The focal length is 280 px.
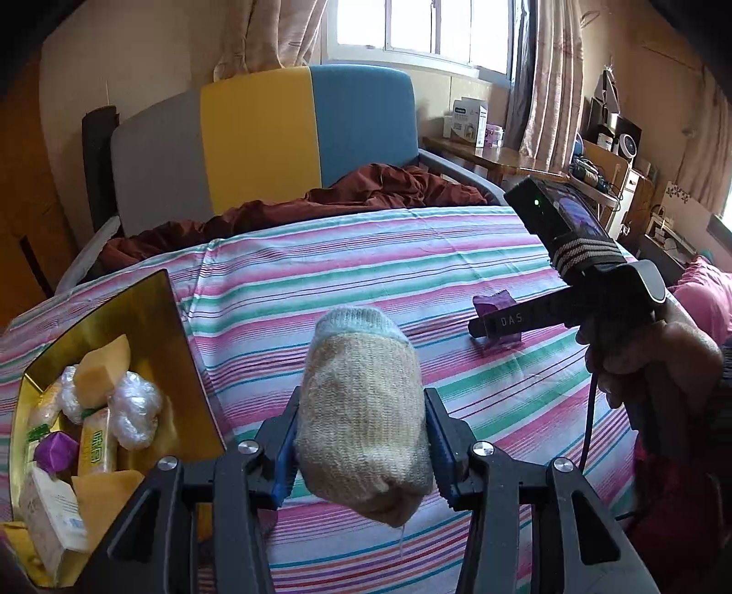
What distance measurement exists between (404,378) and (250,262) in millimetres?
315

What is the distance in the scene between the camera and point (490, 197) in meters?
0.654

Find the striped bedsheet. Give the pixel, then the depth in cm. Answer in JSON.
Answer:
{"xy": [366, 255], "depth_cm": 36.4}

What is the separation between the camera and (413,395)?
0.098m

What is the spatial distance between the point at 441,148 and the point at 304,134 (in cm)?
61.7

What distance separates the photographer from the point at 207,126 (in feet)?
2.098

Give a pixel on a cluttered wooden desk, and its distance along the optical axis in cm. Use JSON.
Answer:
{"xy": [503, 160], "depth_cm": 87.8}

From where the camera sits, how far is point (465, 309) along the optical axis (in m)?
0.294

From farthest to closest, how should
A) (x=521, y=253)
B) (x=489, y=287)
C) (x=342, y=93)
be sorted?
(x=342, y=93) → (x=521, y=253) → (x=489, y=287)

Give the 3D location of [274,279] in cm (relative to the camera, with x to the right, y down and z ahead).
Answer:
(-10.7, -4.7, 32.2)

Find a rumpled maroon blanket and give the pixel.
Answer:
(320, 201)

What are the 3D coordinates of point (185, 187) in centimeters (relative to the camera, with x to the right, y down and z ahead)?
(-59.1, -43.7, 71.7)

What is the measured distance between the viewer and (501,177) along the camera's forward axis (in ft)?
2.735

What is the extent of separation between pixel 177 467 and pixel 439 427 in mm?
86

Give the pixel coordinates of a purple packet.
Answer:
(53,451)

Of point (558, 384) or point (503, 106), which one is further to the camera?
point (503, 106)

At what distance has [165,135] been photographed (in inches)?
23.53

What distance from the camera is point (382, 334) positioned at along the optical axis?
10.8cm

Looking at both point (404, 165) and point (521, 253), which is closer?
point (521, 253)

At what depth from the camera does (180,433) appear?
17.9 centimetres

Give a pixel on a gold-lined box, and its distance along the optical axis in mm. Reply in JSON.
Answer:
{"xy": [182, 374], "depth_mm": 218}

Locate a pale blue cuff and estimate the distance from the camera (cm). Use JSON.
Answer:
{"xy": [361, 321], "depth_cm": 11.1}

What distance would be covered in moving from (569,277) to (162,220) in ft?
3.520
